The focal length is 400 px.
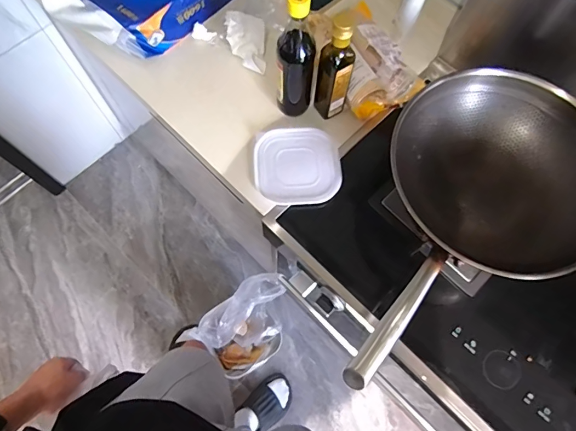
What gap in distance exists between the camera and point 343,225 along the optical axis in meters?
0.99

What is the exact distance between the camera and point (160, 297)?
149.2 cm

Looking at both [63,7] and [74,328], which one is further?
[74,328]

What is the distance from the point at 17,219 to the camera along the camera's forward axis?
1.62 metres

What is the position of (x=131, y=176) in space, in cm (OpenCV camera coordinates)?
(-65.2, -16.3, 164.8)

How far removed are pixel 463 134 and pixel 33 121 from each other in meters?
1.38

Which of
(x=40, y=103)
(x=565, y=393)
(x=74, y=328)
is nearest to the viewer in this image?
(x=565, y=393)

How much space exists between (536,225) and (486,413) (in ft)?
1.01

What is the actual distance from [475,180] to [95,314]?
54.60 inches

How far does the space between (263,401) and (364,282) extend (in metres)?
0.65

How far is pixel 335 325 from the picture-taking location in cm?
78.3

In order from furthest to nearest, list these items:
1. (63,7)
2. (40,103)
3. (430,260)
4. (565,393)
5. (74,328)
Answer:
1. (74,328)
2. (40,103)
3. (63,7)
4. (565,393)
5. (430,260)

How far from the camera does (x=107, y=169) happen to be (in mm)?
1659

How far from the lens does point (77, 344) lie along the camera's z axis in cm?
145.2

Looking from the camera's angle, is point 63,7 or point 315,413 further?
point 315,413

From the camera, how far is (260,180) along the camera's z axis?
2.347ft

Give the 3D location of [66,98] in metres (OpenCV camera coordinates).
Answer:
(-0.766, -0.404, 1.367)

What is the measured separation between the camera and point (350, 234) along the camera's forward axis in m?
0.98

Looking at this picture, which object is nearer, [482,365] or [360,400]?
[482,365]

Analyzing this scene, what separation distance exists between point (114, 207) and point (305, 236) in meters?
0.96

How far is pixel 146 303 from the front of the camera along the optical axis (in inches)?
58.58

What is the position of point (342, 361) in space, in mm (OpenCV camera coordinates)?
(190, 512, 1386)

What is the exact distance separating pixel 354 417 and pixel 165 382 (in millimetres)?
934
